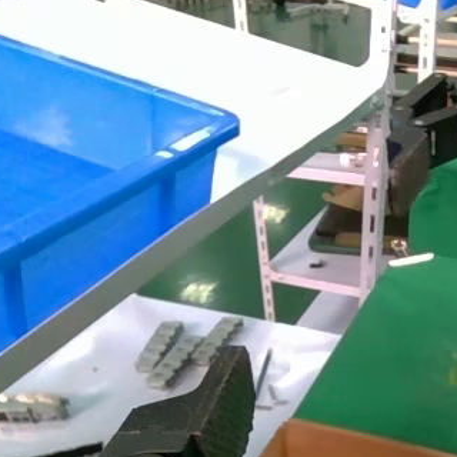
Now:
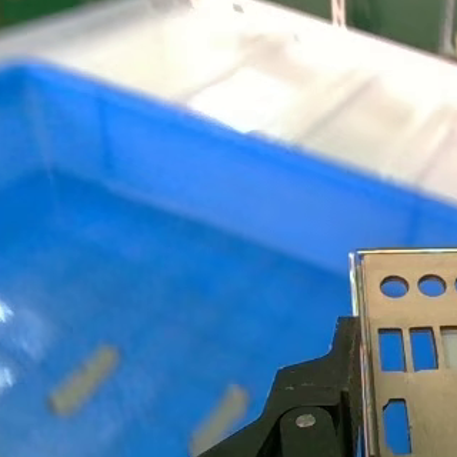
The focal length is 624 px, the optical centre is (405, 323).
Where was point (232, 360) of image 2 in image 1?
out of view
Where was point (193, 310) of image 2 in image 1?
out of view
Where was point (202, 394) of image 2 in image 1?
out of view
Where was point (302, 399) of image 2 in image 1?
on the gripper
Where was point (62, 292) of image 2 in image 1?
out of view
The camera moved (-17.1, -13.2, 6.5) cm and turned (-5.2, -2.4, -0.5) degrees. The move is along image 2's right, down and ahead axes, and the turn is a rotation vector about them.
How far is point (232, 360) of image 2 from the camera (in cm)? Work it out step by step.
In image 1: out of view, so can't triangulate
Depth by eye ≈ 32.5 cm
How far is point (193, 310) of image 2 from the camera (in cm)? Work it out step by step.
In image 1: out of view, so can't triangulate
Depth by eye ≈ 34.7 cm
